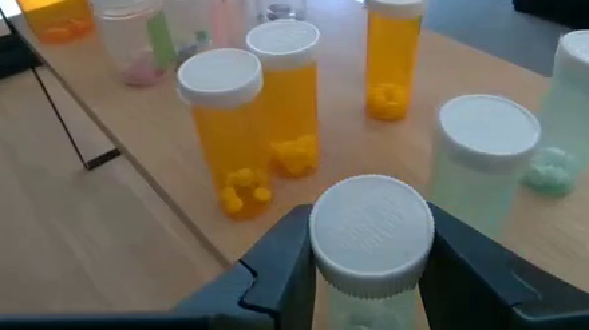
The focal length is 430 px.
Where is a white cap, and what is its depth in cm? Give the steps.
Position in the image: (370, 215)
Edges: (311, 236), (433, 236)
Span in the image = 433 - 311 = 122 px
True span ~ 2.4 cm
Depth = focal length * true span / span in the image = 430 * 2.4 / 122 = 8.5 cm
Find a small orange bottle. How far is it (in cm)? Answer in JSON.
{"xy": [218, 75], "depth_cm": 13.3}
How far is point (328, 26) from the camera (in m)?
0.284
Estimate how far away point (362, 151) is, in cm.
19.5
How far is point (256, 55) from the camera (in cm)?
14.3
